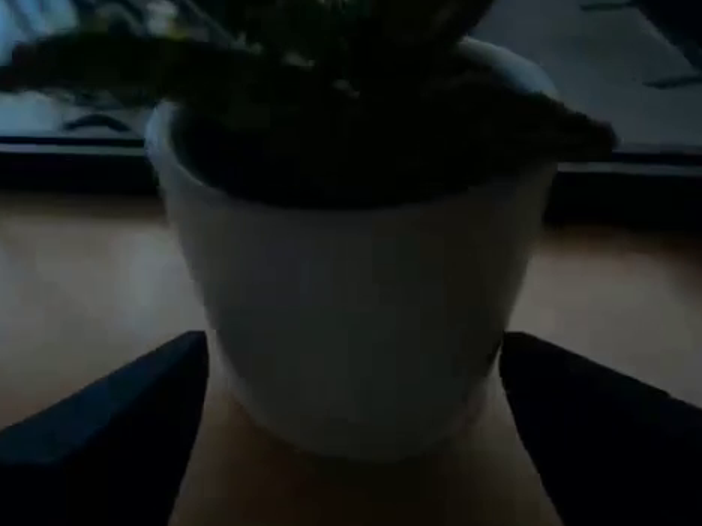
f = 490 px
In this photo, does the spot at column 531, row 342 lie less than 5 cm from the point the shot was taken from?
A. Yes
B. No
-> B
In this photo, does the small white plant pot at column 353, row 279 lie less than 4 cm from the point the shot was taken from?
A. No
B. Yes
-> A
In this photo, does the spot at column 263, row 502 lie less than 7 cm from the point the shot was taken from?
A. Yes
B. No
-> B
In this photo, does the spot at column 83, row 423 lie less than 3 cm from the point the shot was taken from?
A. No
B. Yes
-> A
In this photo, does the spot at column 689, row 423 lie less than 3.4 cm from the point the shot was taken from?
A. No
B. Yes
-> A
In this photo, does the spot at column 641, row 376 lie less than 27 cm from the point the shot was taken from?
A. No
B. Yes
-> B
